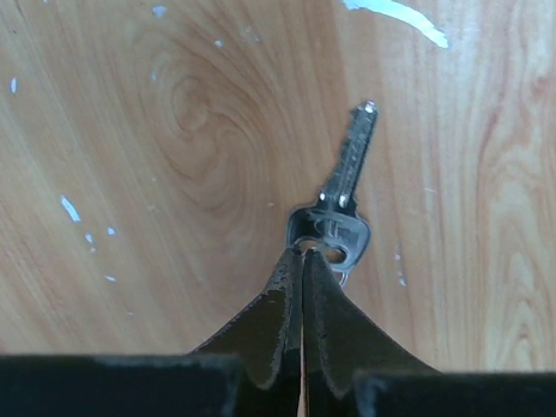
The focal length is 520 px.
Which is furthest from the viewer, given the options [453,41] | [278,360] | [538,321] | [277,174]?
[538,321]

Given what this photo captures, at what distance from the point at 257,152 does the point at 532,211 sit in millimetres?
83

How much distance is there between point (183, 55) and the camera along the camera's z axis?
134mm

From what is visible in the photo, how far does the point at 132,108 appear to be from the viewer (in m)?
0.14

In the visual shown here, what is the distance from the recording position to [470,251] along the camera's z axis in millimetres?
157

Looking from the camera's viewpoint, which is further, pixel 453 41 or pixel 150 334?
pixel 150 334

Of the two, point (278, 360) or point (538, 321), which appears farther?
point (538, 321)

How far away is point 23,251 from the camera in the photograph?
167 mm

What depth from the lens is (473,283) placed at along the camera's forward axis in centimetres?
16.3

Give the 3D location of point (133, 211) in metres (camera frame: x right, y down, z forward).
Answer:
(-0.043, 0.001, 0.157)

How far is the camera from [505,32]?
125mm

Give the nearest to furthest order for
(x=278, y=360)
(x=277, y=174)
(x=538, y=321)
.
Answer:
(x=278, y=360)
(x=277, y=174)
(x=538, y=321)

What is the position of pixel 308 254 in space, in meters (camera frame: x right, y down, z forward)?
(0.008, 0.012, 0.138)

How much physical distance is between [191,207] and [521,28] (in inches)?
4.02

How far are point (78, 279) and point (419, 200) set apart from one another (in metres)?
0.11

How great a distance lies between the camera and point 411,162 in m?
0.14

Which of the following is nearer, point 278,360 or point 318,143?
point 278,360

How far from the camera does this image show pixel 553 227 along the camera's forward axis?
0.497 feet

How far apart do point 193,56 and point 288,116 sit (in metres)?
0.03

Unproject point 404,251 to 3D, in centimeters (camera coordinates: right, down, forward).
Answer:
(3.9, 1.3, 15.9)

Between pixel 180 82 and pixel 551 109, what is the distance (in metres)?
0.10

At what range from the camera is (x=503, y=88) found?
132mm

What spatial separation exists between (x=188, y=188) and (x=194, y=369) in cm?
12.1
